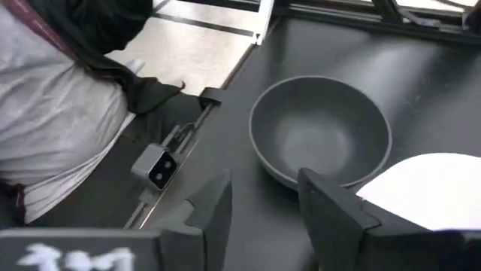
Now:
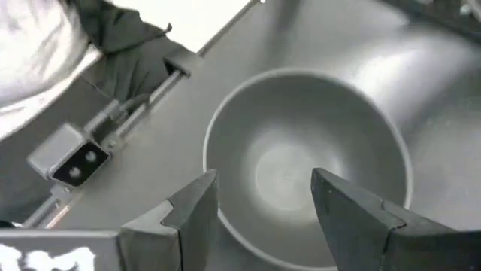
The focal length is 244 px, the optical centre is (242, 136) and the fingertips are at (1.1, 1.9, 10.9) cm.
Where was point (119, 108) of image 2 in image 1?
[179, 130]
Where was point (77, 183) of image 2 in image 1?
[161, 186]
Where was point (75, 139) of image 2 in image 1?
[159, 151]
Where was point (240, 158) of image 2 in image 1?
[272, 142]
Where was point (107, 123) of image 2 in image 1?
[173, 141]
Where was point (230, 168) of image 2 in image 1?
[268, 147]
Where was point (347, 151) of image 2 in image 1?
[347, 126]
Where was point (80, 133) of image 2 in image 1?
[161, 147]
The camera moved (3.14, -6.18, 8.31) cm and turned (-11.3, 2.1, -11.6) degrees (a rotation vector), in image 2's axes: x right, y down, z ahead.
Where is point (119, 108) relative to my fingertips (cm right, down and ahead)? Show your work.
Match in image 1: (179, 130)
Lens distortion: small
Without the rotation = (179, 130) rotated by (11.3, -2.1, 11.6) degrees = (175, 67)
Shift in x = 175 − 119 = 56 px
Pixels from centre = 175 − 242 = -67 px
Depth = (focal length × move right − pixels from centre × move ahead) / shift = (244 × 3.14 − (-67) × 8.31) / 56 = (766.16 − (-556.77)) / 56 = 1322.93 / 56 = 23.6 cm
Right of the camera = (x − centre x) × depth / focal length = (119 − 242) × 23.6 / 244 = -11.9 cm
Down from the camera = (y − centre y) × depth / focal length = (108 − 136) × 23.6 / 244 = -2.7 cm
Offset = (right, down, depth) − fingertips = (-11.9, -2.7, 23.6) − (1.1, 1.9, 10.9) = (-13.0, -4.6, 12.7) cm
Would the fingertips close on that exact spot? no
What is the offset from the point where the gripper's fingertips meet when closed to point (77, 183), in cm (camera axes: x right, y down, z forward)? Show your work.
Match in image 1: (161, 186)
Lens distortion: small
Without the rotation = (161, 186) rotated by (11.3, -2.1, 11.6) degrees = (149, 120)
Shift in x = 149 − 77 = 72 px
Pixels from centre = 149 − 242 = -93 px
Depth = (focal length × move right − pixels from centre × move ahead) / shift = (244 × 3.14 − (-93) × 8.31) / 72 = (766.16 − (-772.83)) / 72 = 1538.99 / 72 = 21.4 cm
Right of the camera ≈ -14.6 cm
Down from the camera ≈ 4.2 cm
Offset = (right, down, depth) − fingertips = (-14.6, 4.2, 21.4) − (1.1, 1.9, 10.9) = (-15.7, 2.3, 10.5) cm
Would the fingertips close on that exact spot? no
